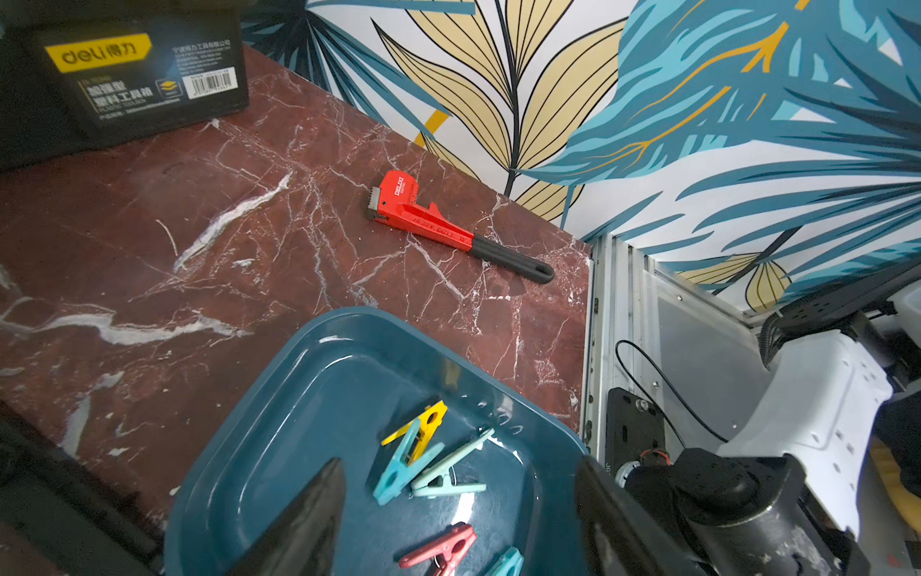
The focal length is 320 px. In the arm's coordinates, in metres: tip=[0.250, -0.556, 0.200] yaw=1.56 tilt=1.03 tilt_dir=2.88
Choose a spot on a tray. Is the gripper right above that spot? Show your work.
Tray: pixel (360, 370)
Spot straight below the gripper: (366, 476)
Offset right in the image ≈ -0.016 m
Offset up in the image ≈ 0.071 m
Image right, in the arm's axes = (cos(yaw), sin(yaw)) = (cos(1.56), sin(1.56)) = (0.011, 1.000)
Image up, in the arm's axes = (-sin(yaw), cos(yaw)) = (-1.000, 0.011)
Move = offset right · image right + offset up · image up = -0.016 · (0.011, 1.000) + 0.071 · (-1.000, 0.011) = (-0.071, -0.015) m
Goal = tip + move = (0.250, -0.556) + (-0.071, -0.015) = (0.179, -0.571) m
Distance to move = √((-0.071)² + (-0.015)²) = 0.073 m
Lined up (within 0.02 m)? 0.073 ≥ 0.02, so no
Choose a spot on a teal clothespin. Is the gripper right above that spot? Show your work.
Teal clothespin: pixel (449, 488)
Spot straight below the gripper: (366, 476)
Offset right in the image ≈ 0.061 m
Offset up in the image ≈ -0.007 m
Image right, in the arm's axes = (cos(yaw), sin(yaw)) = (cos(1.56), sin(1.56)) = (0.011, 1.000)
Image up, in the arm's axes = (-sin(yaw), cos(yaw)) = (-1.000, 0.011)
Move = offset right · image right + offset up · image up = 0.061 · (0.011, 1.000) + (-0.007) · (-1.000, 0.011) = (0.008, 0.061) m
Goal = tip + move = (0.250, -0.556) + (0.008, 0.061) = (0.258, -0.495) m
Distance to move = √(0.008² + 0.061²) = 0.062 m
Lined up (within 0.02 m)? 0.062 ≥ 0.02, so no
